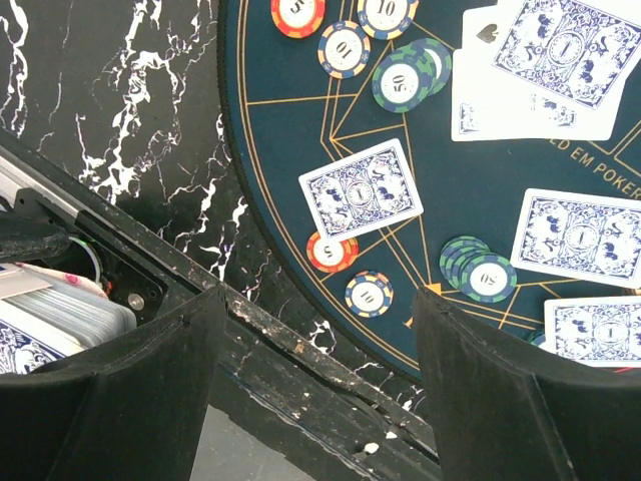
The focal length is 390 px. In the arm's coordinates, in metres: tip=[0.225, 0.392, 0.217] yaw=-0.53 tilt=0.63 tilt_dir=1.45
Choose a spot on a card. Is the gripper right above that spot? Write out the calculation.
Card: pixel (364, 192)
Going straight down, the gripper lands at: (382, 204)
Gap right in the picture ≈ -0.015 m
Gap up in the picture ≈ 0.008 m
Picture right, in the arm's axes = (cos(yaw), sin(yaw)) = (cos(-0.53), sin(-0.53)) = (0.863, -0.506)
Picture up, in the arm's axes = (-sin(yaw), cos(yaw)) = (0.506, 0.863)
Move = gap right × picture right + gap up × picture up = -0.015 × (0.863, -0.506) + 0.008 × (0.506, 0.863) = (-0.009, 0.014) m
Target = tip + move = (0.225, 0.392) + (-0.009, 0.014) = (0.216, 0.406) m
Length of the move = √((-0.009)² + 0.014²) = 0.017 m
Lined up (within 0.02 m)? 0.017 < 0.02, so yes
